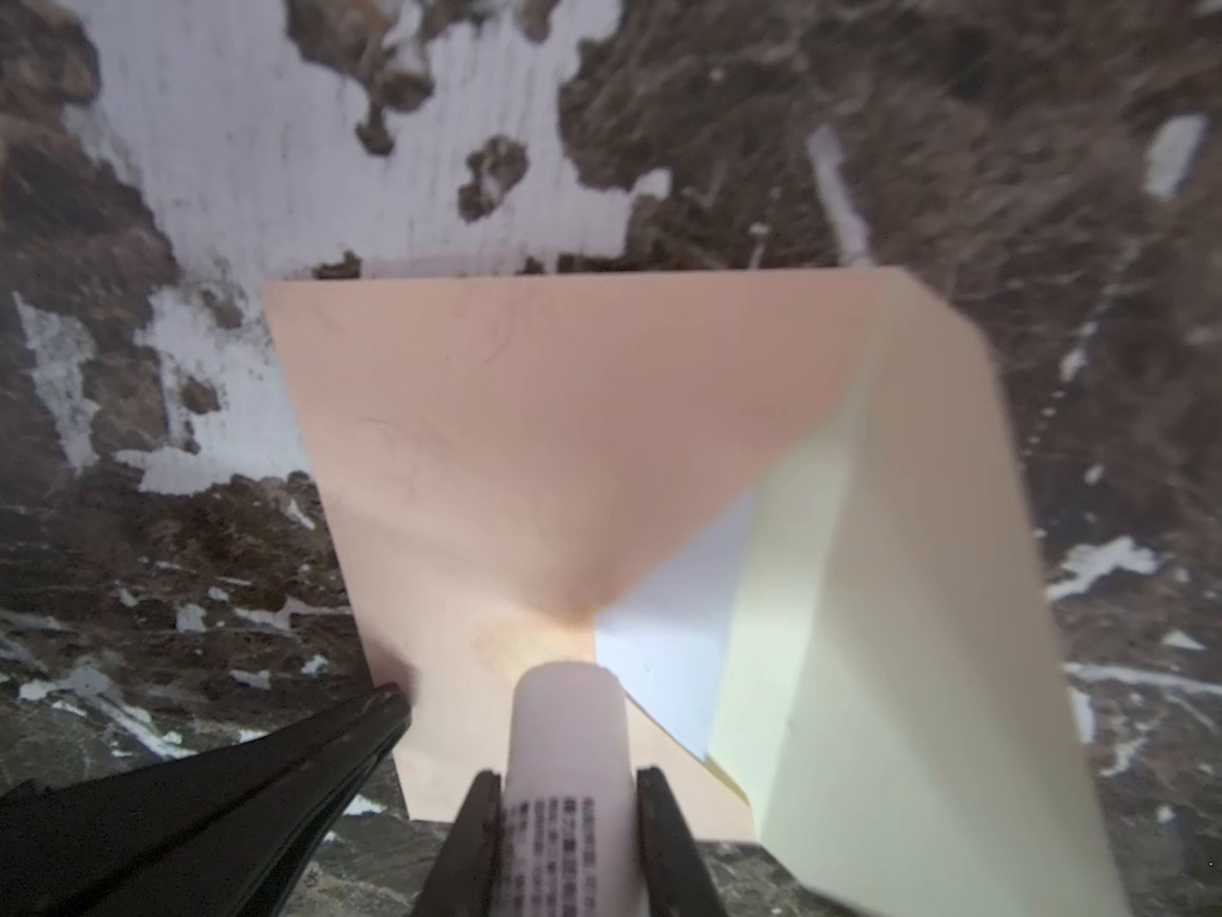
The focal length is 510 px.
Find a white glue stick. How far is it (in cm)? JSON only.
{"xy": [570, 870], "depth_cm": 7.3}
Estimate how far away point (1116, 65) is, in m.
0.079
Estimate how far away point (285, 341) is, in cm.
10.2
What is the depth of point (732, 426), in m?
0.104
